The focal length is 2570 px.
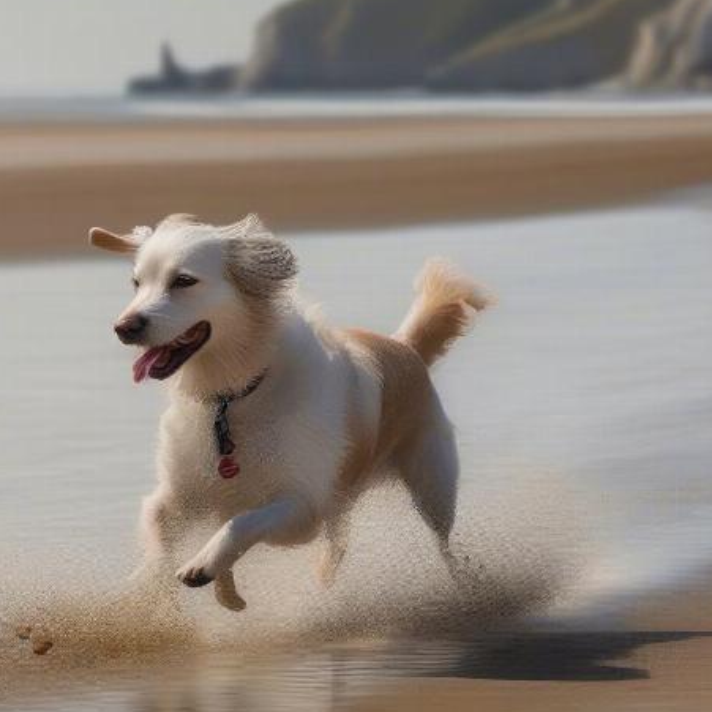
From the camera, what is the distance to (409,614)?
714 centimetres

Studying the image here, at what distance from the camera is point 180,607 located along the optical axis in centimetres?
703

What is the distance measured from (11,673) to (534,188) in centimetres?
2197

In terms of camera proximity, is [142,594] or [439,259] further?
[439,259]

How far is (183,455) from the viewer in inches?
272

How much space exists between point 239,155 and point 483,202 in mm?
12080

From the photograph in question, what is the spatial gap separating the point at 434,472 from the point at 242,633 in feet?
3.42

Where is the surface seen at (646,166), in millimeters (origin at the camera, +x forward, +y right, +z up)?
(32274, 3648, 2379)

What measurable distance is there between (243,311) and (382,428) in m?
0.76

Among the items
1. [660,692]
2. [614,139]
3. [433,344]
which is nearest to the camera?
[660,692]

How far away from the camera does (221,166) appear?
113 feet

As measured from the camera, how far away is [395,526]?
8.16 m

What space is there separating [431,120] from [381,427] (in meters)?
53.6

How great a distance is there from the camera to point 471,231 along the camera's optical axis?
73.8 feet

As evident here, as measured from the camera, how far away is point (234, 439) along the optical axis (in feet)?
22.5

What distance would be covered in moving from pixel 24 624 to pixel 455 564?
1.38 metres

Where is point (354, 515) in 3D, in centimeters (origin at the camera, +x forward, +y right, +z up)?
(820, -1, -51)

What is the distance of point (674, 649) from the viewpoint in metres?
6.59

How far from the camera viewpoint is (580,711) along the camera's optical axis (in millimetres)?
5924

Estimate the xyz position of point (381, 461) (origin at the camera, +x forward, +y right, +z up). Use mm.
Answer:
(7532, 74, -310)

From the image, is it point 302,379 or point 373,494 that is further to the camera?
point 373,494

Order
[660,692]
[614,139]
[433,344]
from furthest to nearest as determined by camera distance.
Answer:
1. [614,139]
2. [433,344]
3. [660,692]
